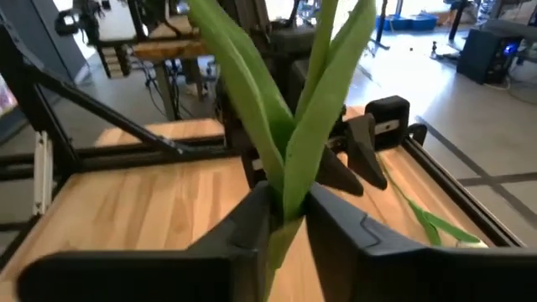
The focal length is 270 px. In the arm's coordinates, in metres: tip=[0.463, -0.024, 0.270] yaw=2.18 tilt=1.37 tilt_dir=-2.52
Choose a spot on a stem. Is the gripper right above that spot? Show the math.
Stem: pixel (289, 197)
Going straight down, the gripper lands at: (293, 193)
Offset right in the picture ≈ -0.002 m
Offset up in the picture ≈ -0.008 m
Picture right, in the arm's axes = (cos(yaw), sin(yaw)) = (cos(2.18), sin(2.18)) = (-0.572, 0.820)
Picture up, in the arm's axes = (-sin(yaw), cos(yaw)) = (-0.820, -0.572)
Move = offset right * picture right + offset up * picture up = -0.002 * (-0.572, 0.820) + (-0.008) * (-0.820, -0.572) = (0.008, 0.003) m
Target = tip + move = (0.463, -0.024) + (0.008, 0.003) = (0.471, -0.021) m
Distance to move = sqrt(0.008^2 + 0.003^2) = 0.009 m
Lined up (within 0.02 m)? 0.009 < 0.02, so yes
